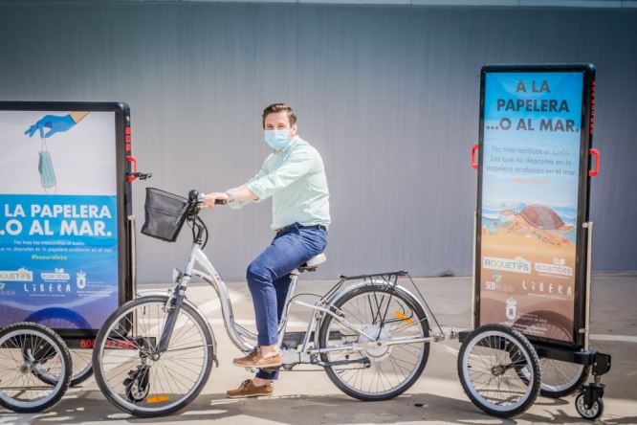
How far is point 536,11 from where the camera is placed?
8453mm

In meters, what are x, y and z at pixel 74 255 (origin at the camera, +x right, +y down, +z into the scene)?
(-1.49, 0.26, 5.23)

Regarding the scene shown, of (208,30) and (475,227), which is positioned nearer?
(475,227)

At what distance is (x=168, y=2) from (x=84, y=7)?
78 centimetres

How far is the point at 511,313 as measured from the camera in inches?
215

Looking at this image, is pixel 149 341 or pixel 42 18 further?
pixel 42 18

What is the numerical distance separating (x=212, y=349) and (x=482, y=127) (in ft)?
7.08

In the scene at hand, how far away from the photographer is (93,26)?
26.3 ft

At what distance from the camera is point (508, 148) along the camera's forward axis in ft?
17.6

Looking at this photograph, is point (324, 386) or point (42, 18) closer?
point (324, 386)

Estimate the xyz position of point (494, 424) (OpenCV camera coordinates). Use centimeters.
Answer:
(98, 118, 480)

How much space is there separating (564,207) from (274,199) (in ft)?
5.74

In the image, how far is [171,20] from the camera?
8.04 m

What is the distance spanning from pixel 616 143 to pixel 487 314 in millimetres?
4001

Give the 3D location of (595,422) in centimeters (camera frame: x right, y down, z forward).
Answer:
(156, 118, 484)

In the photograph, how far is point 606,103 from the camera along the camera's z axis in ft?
28.7

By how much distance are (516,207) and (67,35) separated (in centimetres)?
474

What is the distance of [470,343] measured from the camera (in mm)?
5020

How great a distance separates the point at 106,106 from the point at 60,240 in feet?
2.85

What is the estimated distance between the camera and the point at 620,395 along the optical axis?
17.4 ft

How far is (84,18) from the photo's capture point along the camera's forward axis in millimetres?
7992
